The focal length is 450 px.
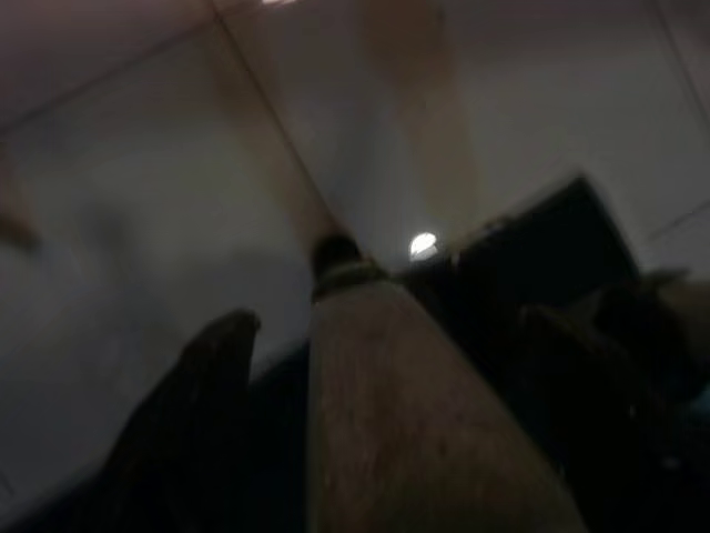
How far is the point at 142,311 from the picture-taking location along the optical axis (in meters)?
0.650

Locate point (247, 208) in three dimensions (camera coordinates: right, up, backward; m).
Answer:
(-0.161, 0.083, -0.658)

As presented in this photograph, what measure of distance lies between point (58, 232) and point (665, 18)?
0.930 meters

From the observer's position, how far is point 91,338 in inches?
25.34

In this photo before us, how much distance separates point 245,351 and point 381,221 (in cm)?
54.7

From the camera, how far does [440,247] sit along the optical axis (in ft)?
2.135

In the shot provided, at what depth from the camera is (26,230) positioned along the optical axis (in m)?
0.633

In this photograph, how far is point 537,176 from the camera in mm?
637

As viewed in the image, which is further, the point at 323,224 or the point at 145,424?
the point at 323,224

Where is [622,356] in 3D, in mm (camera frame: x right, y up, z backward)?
(49, -17, -83)

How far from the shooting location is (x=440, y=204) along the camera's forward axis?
2.082ft

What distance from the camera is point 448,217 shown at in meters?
0.635

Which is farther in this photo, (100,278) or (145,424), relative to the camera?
(100,278)

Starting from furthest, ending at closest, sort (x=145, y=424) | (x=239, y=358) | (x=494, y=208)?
1. (x=494, y=208)
2. (x=239, y=358)
3. (x=145, y=424)

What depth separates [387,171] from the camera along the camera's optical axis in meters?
0.635

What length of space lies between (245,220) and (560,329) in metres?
0.606

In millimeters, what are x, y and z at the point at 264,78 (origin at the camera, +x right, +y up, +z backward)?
(-133, 263, -633)

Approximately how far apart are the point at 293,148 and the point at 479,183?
268mm

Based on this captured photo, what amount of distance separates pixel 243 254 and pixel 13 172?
1.115 feet

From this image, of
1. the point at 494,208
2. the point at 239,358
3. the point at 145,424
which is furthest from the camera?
the point at 494,208

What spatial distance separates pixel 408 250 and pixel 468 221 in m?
0.093

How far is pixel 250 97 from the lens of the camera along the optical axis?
0.636 metres

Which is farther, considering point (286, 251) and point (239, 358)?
point (286, 251)
